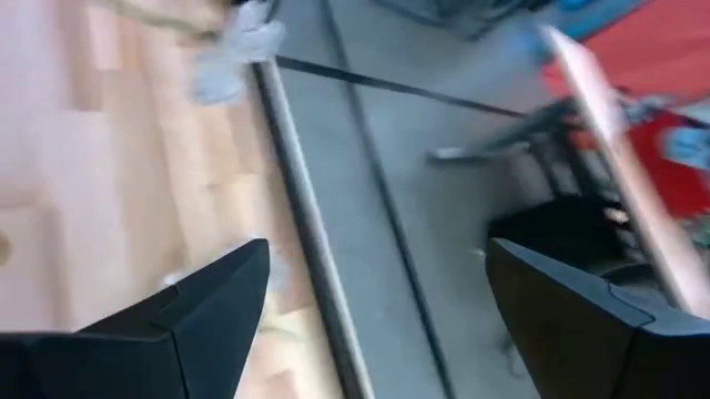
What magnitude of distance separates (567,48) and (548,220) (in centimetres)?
92.1

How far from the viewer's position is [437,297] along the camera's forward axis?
1.849 meters

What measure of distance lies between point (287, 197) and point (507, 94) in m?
3.409

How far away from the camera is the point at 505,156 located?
2870 mm

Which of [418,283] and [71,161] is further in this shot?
[418,283]

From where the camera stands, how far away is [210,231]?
1.271 ft

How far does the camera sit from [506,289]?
0.095 m

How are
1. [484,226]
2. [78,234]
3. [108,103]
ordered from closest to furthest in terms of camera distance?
[78,234] < [108,103] < [484,226]

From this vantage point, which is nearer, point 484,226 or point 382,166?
point 382,166

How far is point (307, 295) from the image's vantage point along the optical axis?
1.414ft

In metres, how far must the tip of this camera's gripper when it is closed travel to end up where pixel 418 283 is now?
1.769

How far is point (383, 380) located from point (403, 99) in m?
1.615

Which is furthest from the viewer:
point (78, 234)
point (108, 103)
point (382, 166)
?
point (382, 166)

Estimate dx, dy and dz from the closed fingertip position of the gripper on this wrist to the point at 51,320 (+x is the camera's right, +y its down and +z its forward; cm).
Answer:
(-25.0, 8.0, 17.4)

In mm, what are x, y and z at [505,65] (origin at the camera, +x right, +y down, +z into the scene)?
(1524, -1314, 3583)

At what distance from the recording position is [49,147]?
32.2 centimetres

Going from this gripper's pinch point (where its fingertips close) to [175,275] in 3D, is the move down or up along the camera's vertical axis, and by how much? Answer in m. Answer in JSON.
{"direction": "down", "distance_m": 0.058}

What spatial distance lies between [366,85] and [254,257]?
83.61 inches

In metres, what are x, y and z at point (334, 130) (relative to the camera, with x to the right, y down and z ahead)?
(-0.092, -0.338, 1.817)

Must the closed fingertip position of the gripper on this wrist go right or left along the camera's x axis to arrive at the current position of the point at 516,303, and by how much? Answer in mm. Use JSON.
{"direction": "right", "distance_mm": 31}

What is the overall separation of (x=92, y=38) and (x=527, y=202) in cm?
294.4

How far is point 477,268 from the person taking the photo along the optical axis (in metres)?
2.140

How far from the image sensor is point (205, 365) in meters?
0.068

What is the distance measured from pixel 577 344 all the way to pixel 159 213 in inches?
14.85

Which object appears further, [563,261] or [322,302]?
[563,261]

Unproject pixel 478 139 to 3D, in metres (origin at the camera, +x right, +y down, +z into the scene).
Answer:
(0.949, -0.440, 2.716)

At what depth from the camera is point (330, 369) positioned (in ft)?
1.360
